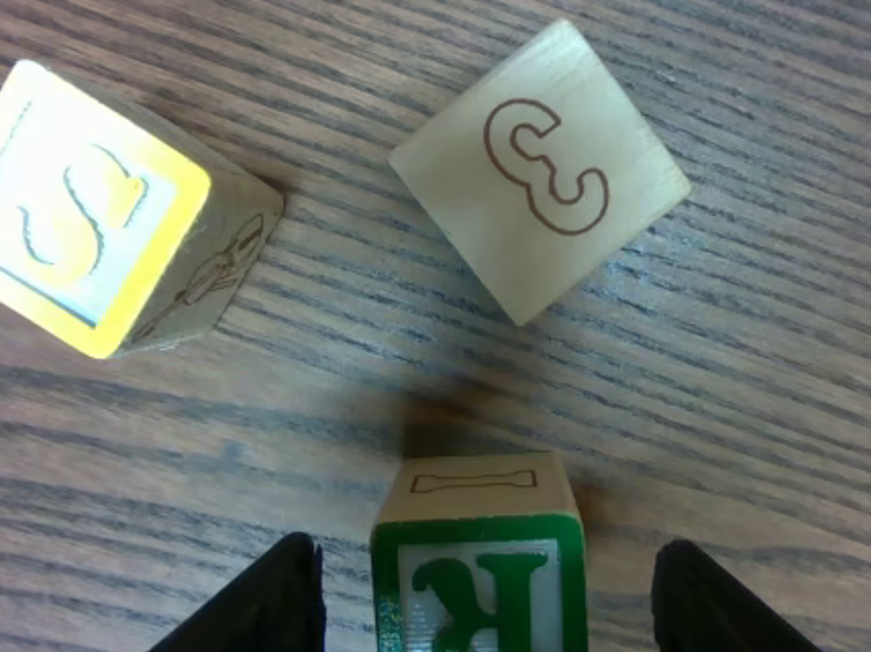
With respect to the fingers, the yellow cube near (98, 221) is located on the left.
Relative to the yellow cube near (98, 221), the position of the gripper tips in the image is lower.
